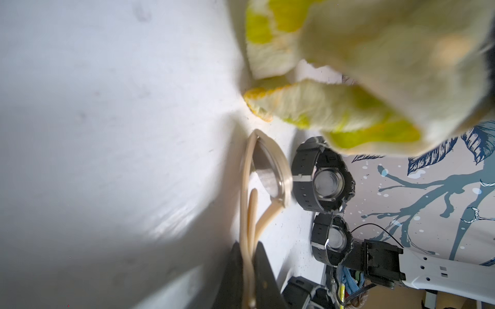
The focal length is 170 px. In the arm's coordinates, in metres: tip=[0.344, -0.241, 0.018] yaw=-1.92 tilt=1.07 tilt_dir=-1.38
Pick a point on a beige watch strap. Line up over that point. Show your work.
Beige watch strap: at (253, 211)
Where the gripper would land: (231, 243)
Gap right in the image: about -0.005 m (as if seen from straight overhead; perspective puts the point's pixel right of the landing spot)
Gap up in the image: about 0.022 m
Image right, in the arm's axes = (cos(yaw), sin(yaw)) = (cos(-1.92), sin(-1.92)) = (-0.342, -0.940)
Image up, in the arm's axes = (-sin(yaw), cos(yaw)) = (0.940, -0.342)
Move = gap right * image right + gap up * image up = -0.005 * (-0.342, -0.940) + 0.022 * (0.940, -0.342) = (0.022, -0.003) m
Target = tip + move = (0.344, -0.241) + (0.022, -0.003) = (0.366, -0.244) m
Distance to move = sqrt(0.022^2 + (-0.003)^2) = 0.022 m
Already lined up (within 0.02 m)? 0.022 >= 0.02, so no
